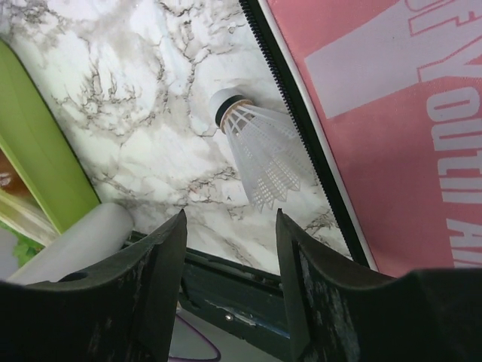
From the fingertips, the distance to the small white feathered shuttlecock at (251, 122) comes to 6.5 cm.
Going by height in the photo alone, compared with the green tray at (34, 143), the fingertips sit lower.
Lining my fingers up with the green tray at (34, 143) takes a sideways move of 27.4 cm left.
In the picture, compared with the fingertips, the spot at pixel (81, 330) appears lower.
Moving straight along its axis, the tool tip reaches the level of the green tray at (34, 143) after 21.5 cm.
